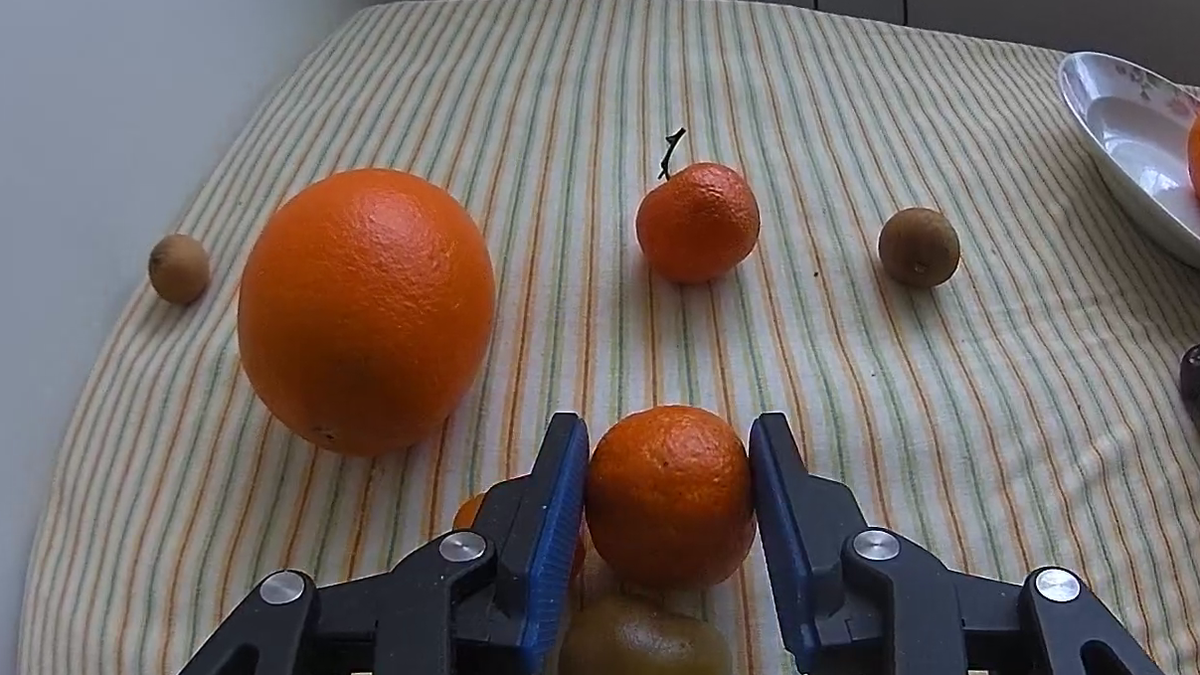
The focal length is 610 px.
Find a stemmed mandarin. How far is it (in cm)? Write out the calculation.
Location: (697, 222)
Edge pixels: (651, 267), (731, 168)
Apparent span = √((731 - 651)² + (267 - 168)²) = 127 px
Actual span ≈ 3.7 cm
Depth = focal length · actual span / apparent span = 610 · 3.7 / 127 = 17.8 cm
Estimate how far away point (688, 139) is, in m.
0.237
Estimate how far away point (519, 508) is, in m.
0.087
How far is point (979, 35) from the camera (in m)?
0.494
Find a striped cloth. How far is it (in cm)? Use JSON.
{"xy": [781, 90], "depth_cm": 25.9}
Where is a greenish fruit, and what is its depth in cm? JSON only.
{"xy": [642, 672], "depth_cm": 9.1}
